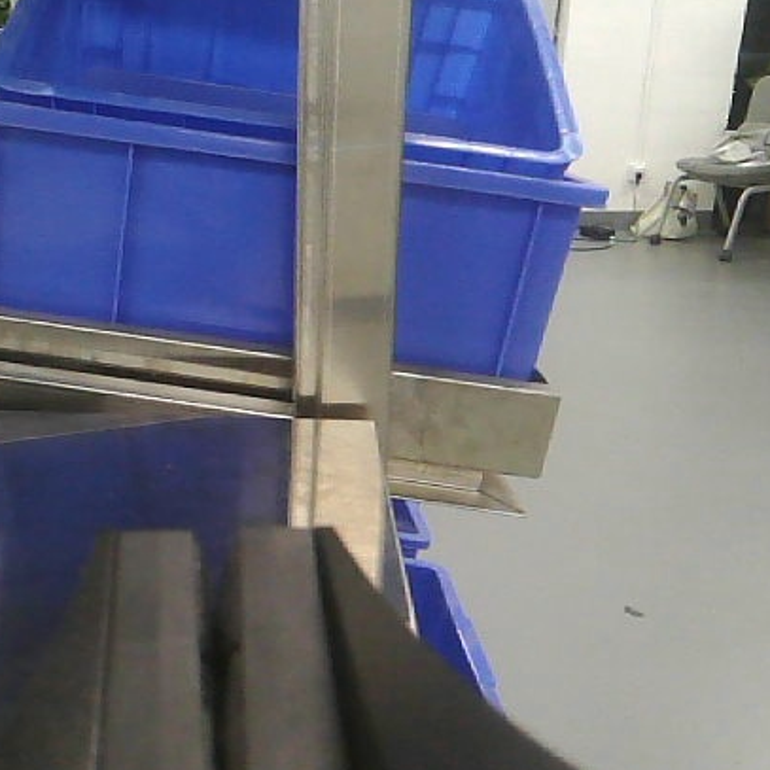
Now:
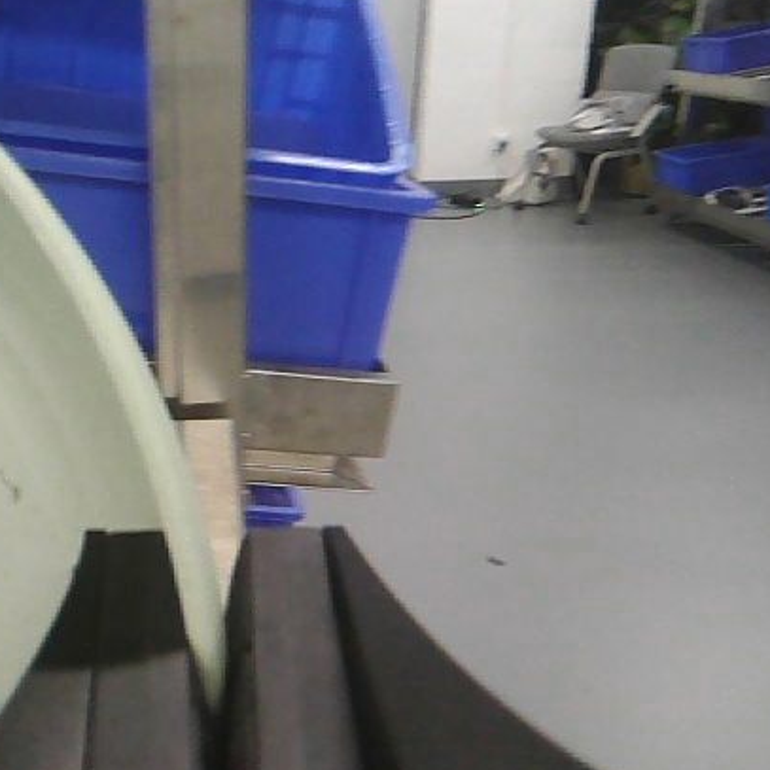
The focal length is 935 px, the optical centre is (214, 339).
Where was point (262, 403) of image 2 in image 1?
[406, 409]
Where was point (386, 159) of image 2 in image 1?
[555, 148]
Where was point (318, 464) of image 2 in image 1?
[465, 481]
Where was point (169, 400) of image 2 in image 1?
[307, 398]
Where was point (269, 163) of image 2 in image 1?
[425, 147]
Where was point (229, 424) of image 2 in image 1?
[374, 426]
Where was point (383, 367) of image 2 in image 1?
[541, 378]
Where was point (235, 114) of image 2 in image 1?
[396, 86]
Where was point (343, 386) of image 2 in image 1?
[497, 395]
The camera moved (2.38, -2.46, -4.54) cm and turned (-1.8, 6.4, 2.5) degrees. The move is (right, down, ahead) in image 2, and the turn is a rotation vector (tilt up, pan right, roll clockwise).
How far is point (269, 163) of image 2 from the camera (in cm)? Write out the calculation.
In image 1: (425, 147)
Lens distortion: small
Corrected for the turn = (425, 147) rotated by (1.8, -6.4, -2.5) degrees = (310, 113)
Disparity in y = 113 - 163 = -50 px
Pixels from centre = 113 - 339 = -226 px
Depth = (focal length × move down - pixels from centre × move ahead) / disparity = (935 × (-2.46) - (-226) × (-4.54)) / (-50) = (-2300.1 - 1026.04) / (-50) = -3326.14 / (-50) = 66.5 cm
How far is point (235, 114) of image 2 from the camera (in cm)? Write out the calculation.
In image 1: (396, 86)
Lens distortion: small
Corrected for the turn = (396, 86) rotated by (1.8, -6.4, -2.5) degrees = (279, 53)
Disparity in y = 53 - 114 = -61 px
Pixels from centre = 53 - 339 = -286 px
Depth = (focal length × move down - pixels from centre × move ahead) / disparity = (935 × (-2.46) - (-286) × (-4.54)) / (-61) = (-2300.1 - 1298.44) / (-61) = -3598.54 / (-61) = 59.0 cm
